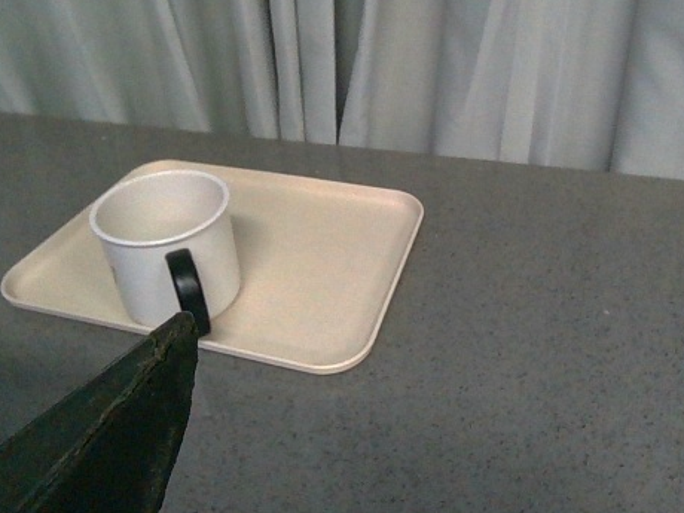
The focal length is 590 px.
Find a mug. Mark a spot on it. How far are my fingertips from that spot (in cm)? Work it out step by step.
Where the fingertips would meet: at (441, 333), depth ≈ 10.0 cm
Mug: at (161, 223), depth ≈ 44.8 cm
Forward = object depth − fingertip depth = 44.8 − 10.0 = 34.8 cm
Right of the fingertips ≈ -18.5 cm
Down from the fingertips ≈ -0.5 cm
Straight-line distance = √(forward² + right² + down²) = √(34.8² + (-18.5)² + (-0.5)²) = 39.4 cm
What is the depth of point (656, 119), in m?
0.56
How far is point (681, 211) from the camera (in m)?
0.56
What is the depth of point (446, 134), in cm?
62.7
